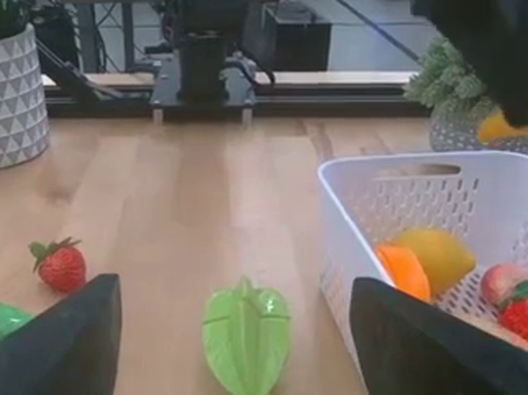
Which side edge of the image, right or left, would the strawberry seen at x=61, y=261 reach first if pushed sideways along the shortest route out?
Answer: left
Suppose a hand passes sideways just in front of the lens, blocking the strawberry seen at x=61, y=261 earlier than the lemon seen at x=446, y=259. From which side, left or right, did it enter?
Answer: left
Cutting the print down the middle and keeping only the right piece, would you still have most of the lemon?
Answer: yes
